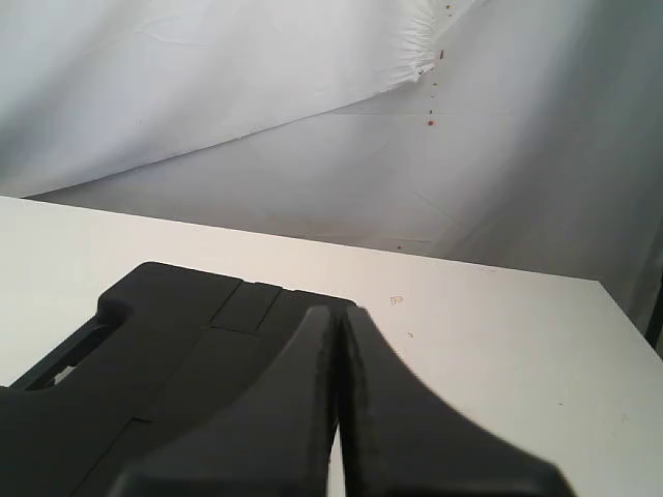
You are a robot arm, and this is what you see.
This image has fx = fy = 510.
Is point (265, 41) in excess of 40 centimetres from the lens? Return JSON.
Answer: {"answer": true}
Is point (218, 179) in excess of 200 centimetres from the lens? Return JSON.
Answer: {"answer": false}
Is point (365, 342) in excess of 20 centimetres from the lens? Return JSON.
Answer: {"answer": false}
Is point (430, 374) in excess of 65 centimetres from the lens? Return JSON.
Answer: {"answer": false}
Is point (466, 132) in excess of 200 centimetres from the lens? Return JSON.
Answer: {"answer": false}
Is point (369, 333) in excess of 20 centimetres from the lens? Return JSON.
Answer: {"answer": false}
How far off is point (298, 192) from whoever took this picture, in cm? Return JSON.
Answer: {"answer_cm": 101.5}
